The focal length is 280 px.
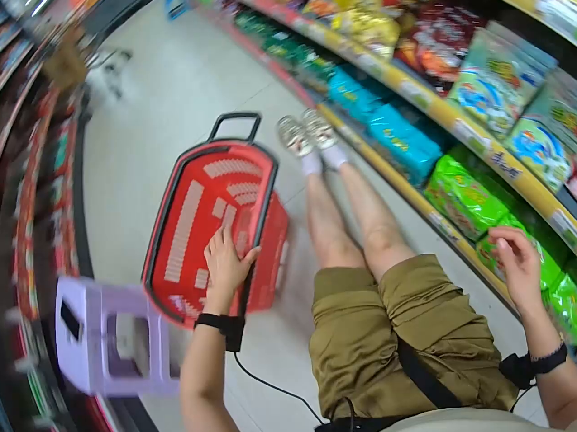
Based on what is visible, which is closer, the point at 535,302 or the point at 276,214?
the point at 535,302

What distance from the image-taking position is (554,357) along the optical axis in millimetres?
212

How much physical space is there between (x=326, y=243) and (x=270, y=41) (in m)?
0.76

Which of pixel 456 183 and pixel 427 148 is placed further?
pixel 427 148

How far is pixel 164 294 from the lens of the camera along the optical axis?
669 millimetres

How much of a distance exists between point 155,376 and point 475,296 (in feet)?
3.45

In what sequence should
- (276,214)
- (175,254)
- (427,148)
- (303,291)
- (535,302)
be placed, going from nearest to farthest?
1. (535,302)
2. (427,148)
3. (175,254)
4. (276,214)
5. (303,291)

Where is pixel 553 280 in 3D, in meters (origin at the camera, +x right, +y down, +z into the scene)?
(0.544, 0.157, 0.377)

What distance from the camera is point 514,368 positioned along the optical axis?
262mm

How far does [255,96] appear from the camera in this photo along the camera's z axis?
3.862ft

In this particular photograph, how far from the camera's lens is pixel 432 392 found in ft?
1.06

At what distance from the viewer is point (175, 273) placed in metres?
0.73

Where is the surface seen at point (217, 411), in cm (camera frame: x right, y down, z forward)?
(-11.4, 26.8, 30.8)

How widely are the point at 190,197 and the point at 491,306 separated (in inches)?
37.00

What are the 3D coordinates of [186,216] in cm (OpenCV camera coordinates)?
(-29.6, 0.5, 76.6)

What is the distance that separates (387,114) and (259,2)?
593 mm

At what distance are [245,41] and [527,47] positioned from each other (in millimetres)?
1151

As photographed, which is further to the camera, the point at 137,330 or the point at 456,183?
the point at 137,330

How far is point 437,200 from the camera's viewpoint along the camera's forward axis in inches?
23.69

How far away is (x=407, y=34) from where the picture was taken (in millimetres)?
429

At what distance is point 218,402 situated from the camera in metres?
0.33

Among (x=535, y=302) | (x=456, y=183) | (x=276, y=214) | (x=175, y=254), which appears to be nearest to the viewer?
(x=535, y=302)

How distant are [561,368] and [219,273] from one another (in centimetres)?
57.3
